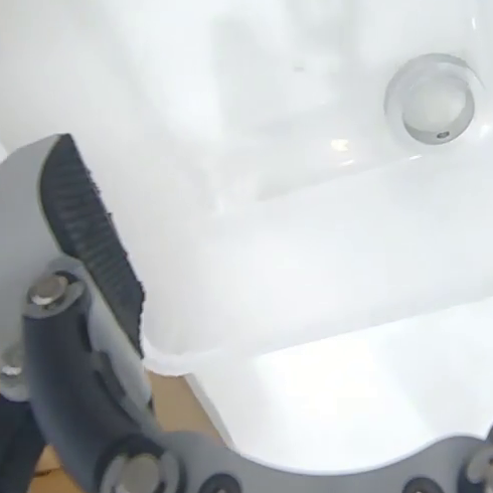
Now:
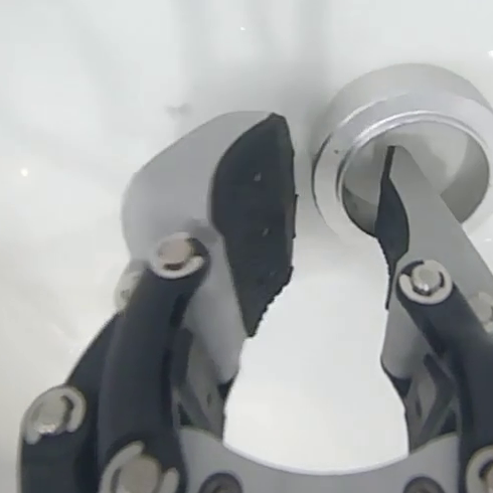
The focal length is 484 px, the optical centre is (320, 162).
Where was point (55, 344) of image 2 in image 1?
[214, 211]
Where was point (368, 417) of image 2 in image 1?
[395, 284]
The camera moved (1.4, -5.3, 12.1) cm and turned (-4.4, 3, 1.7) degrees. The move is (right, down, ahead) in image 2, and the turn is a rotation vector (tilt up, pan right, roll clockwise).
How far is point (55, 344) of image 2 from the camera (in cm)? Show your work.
In image 1: (214, 211)
Lens distortion: too large to triangulate
Depth by eye ≈ 16.2 cm
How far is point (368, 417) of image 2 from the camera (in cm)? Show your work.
In image 1: (395, 284)
Lens distortion: small
Without the rotation = (395, 284) rotated by (4.4, -3, -1.7) degrees = (371, 243)
Parallax in y = 243 - 417 = -174 px
Pixels from centre = 243 - 162 = 81 px
Depth = (focal length × move down - pixels from centre × move ahead) / parallax = (484 × (-5.3) - 81 × 12.1) / (-174) = (-2565.2 - 980.1) / (-174) = -3545.3 / (-174) = 20.4 cm
